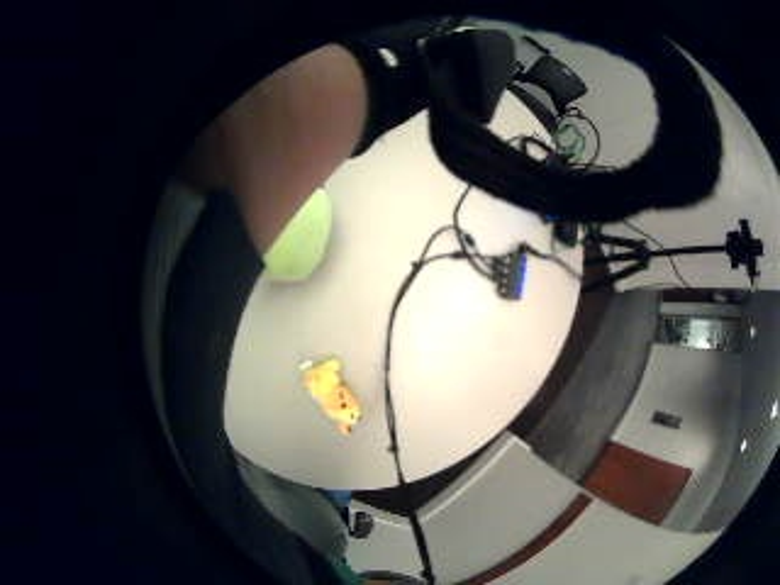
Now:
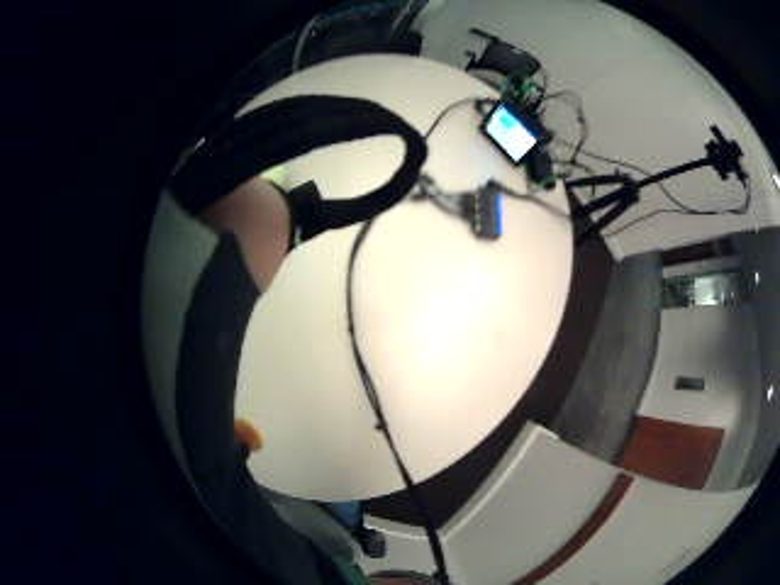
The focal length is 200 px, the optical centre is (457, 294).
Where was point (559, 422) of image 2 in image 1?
[535, 436]
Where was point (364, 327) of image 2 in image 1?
[398, 367]
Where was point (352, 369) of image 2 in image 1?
[383, 397]
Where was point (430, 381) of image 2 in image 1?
[444, 410]
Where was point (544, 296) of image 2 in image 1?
[544, 348]
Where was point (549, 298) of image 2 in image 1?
[548, 350]
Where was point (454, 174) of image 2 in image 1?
[491, 234]
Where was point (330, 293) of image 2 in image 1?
[370, 337]
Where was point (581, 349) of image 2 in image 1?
[567, 371]
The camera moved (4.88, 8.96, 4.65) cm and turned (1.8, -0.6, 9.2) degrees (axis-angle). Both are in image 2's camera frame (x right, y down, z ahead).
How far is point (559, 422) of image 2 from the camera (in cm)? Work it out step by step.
In image 1: (535, 436)
Lens distortion: too large to triangulate
Estimated depth ≈ 121.9 cm
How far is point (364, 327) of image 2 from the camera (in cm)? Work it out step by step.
In image 1: (398, 367)
Lens distortion: too large to triangulate
Estimated depth ≈ 22.8 cm
